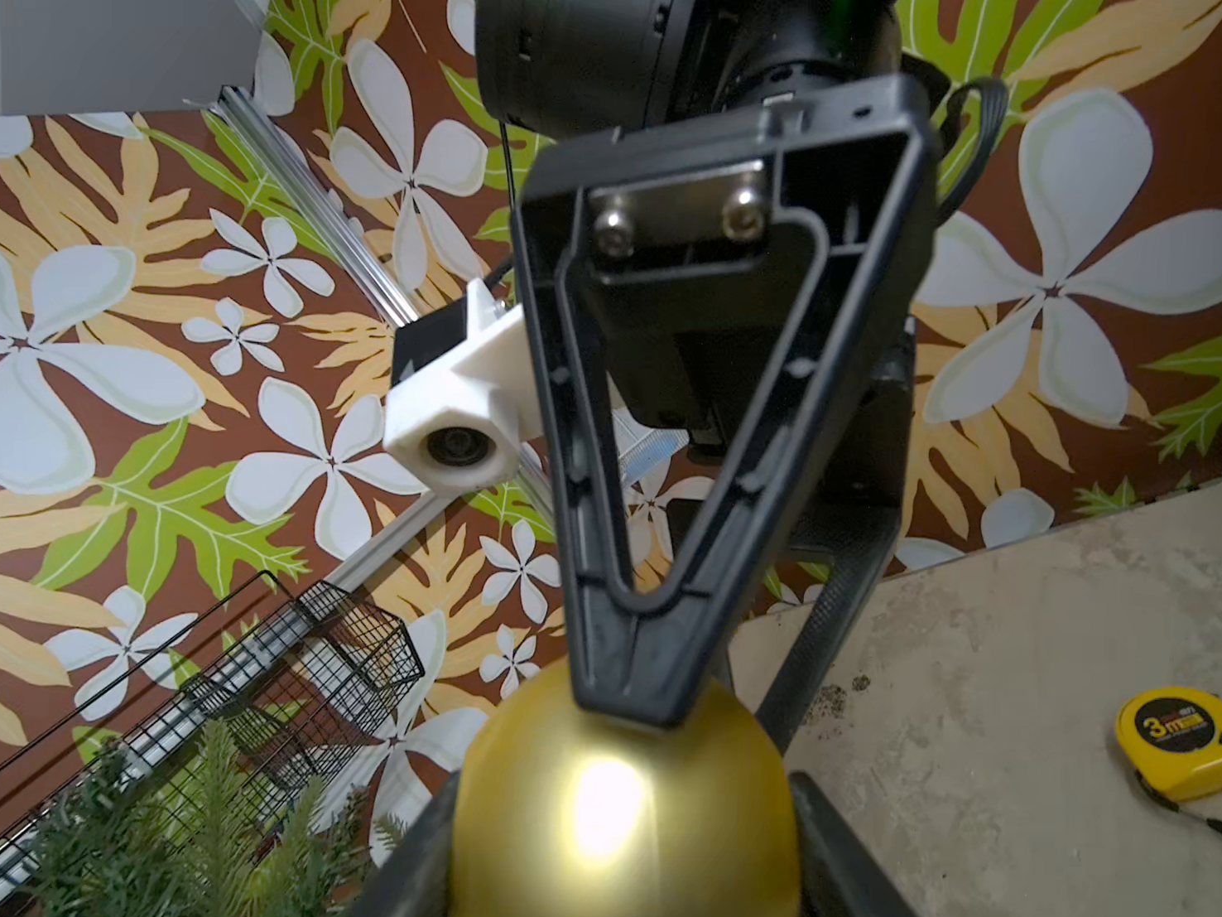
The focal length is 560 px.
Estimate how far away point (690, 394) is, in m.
0.135
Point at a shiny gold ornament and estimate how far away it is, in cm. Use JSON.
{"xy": [623, 854], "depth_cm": 6.7}
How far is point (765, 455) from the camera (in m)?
0.073
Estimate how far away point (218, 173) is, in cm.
71.4
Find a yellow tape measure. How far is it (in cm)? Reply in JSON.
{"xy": [1191, 747], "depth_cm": 31.1}
